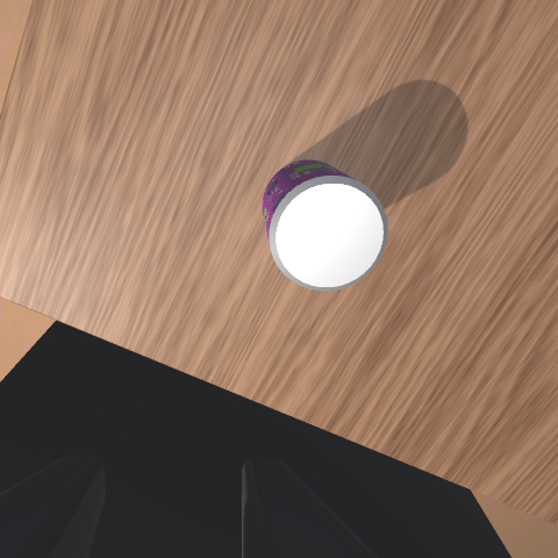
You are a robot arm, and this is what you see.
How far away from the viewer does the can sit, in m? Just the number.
0.283

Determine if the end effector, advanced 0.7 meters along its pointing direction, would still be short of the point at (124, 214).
No.

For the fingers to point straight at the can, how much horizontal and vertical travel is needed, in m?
right: 0.061, up: 0.000

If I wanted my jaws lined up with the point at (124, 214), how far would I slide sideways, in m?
left: 0.088

